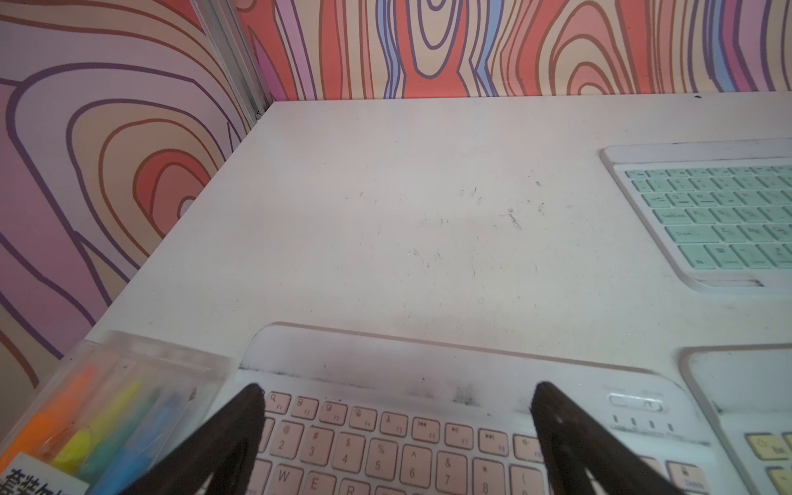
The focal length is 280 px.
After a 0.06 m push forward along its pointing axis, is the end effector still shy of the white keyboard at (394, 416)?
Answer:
no
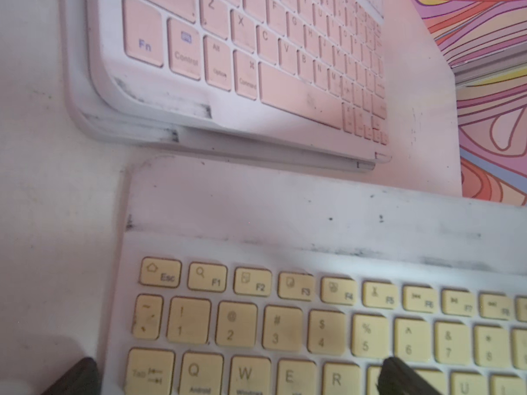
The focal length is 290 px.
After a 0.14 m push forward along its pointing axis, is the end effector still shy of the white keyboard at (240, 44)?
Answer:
no
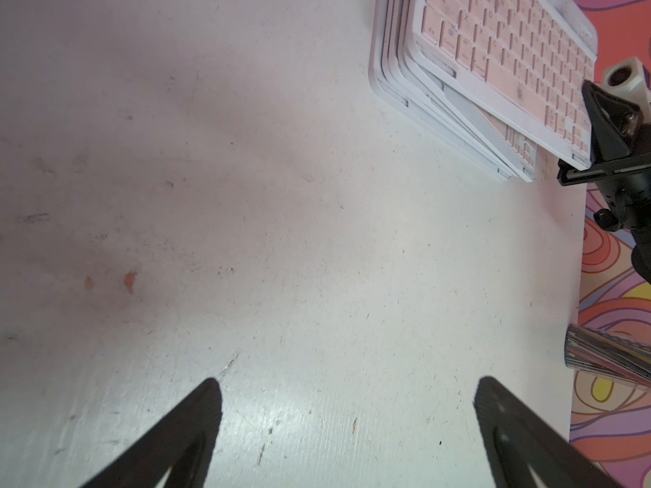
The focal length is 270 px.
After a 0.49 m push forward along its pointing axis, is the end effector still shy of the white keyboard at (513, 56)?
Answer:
no
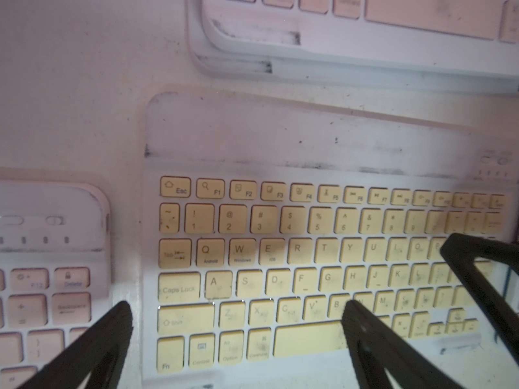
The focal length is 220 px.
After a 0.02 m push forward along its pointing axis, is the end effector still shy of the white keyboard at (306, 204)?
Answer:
yes
